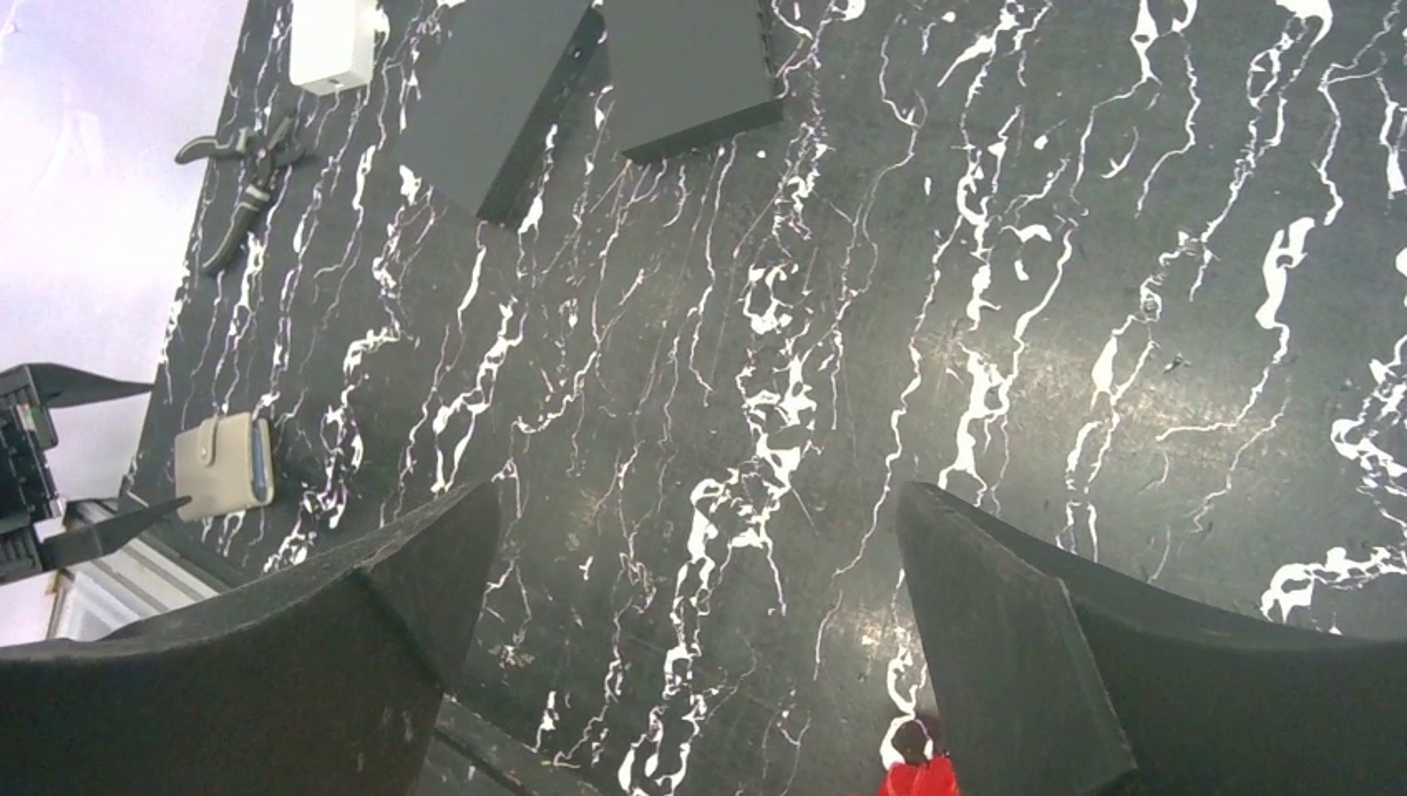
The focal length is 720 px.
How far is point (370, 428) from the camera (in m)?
0.553
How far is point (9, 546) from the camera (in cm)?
49.3
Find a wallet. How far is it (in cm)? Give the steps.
Pixel: (221, 448)
Opposite edges: (217, 416), (228, 513)
Size in pixels = sqrt((228 - 217)^2 + (513 - 416)^2) = 98 px
Physical size ≈ 8.2 cm
Depth = focal length * physical size / size in pixels = 720 * 8.2 / 98 = 60.2 cm
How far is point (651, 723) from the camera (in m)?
0.444
